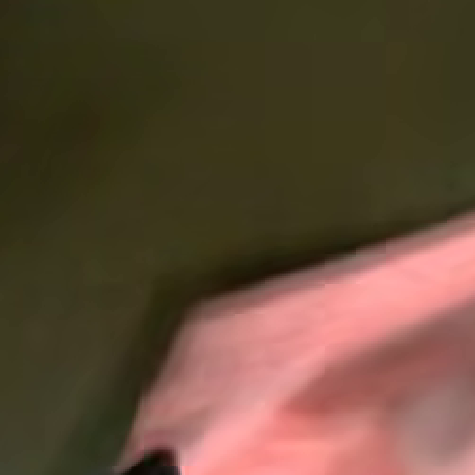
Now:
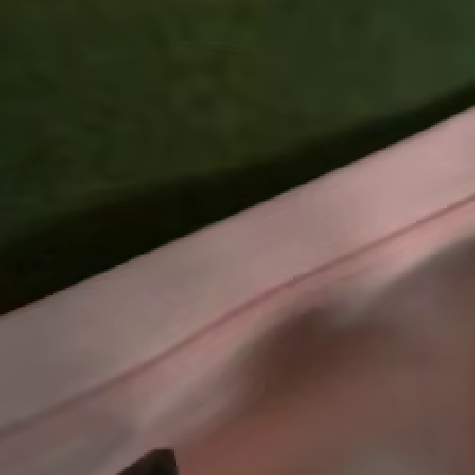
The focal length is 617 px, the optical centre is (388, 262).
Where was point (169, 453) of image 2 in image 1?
on the gripper
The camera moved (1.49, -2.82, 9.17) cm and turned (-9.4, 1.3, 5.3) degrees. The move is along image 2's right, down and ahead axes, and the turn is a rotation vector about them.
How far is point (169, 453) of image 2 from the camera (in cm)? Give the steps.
In image 1: it moves with the camera, so can't triangulate
Depth ≈ 9.1 cm
